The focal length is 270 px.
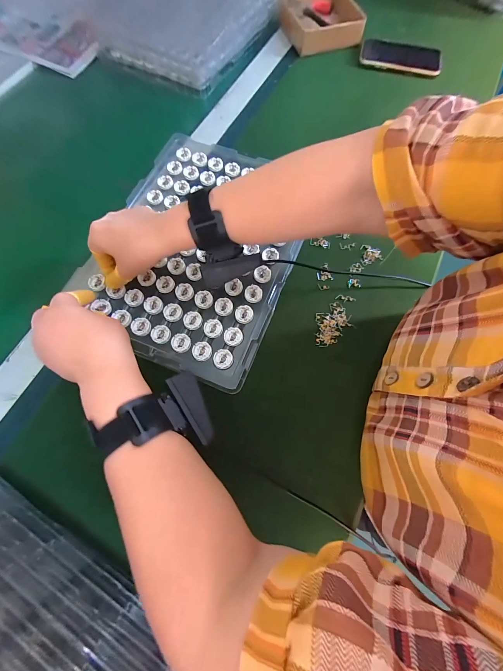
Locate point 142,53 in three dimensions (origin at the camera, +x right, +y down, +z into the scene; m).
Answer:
(-0.216, -0.559, 0.527)

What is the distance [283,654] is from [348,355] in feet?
0.881

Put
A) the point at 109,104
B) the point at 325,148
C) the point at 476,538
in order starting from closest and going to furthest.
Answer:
the point at 476,538
the point at 325,148
the point at 109,104

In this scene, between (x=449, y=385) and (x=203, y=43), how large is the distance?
0.769 meters

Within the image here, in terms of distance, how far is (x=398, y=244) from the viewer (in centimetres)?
24.0

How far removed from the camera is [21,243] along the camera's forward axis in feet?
1.656

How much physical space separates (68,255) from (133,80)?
387 mm

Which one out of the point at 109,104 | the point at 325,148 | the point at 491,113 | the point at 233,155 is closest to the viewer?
the point at 491,113

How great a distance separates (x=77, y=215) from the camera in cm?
50.7

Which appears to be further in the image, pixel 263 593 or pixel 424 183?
pixel 424 183

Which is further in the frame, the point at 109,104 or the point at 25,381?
the point at 109,104

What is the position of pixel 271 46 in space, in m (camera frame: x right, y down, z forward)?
(0.040, -0.593, 0.545)

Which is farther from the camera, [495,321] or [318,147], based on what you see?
[318,147]

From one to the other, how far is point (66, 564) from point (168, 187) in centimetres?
45.6

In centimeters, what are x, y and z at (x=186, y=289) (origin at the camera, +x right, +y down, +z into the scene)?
(-8.5, -6.0, 34.8)

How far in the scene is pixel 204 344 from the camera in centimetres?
32.4

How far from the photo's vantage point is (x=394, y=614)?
0.396 feet

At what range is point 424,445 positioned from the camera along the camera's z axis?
173 mm

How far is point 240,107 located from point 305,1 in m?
0.301

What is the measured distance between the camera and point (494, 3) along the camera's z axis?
59.2 cm

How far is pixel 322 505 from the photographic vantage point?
0.875ft

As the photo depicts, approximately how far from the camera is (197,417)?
0.802 ft

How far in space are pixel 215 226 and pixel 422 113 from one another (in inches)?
7.02
